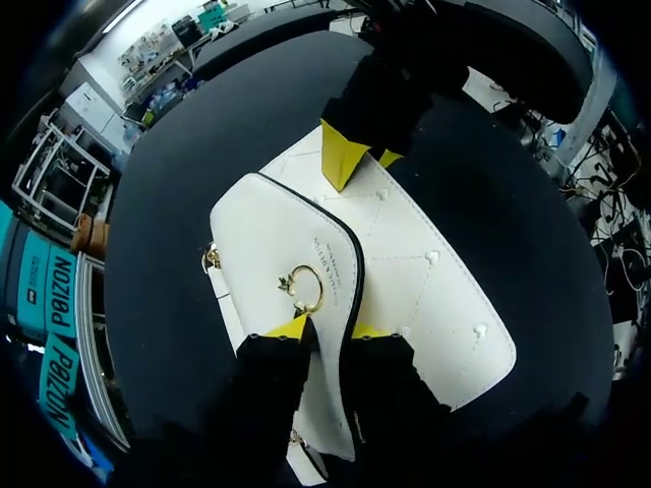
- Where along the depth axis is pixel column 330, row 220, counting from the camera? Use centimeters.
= 11.9
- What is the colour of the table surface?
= The table surface is a very dark grey or black.
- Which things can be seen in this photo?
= The photo shows a bag on a dark table, robotic grippers with coloured tips, a metal frame, cables on the floor and a cluttered workbench in the background.
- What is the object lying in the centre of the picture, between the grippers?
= It is a handbag or purse with a flap and a ring-shaped ornament.
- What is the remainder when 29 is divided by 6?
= The remainder is 5.
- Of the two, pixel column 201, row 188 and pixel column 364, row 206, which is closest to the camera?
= pixel column 364, row 206
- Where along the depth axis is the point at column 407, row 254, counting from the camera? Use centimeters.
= 10.7
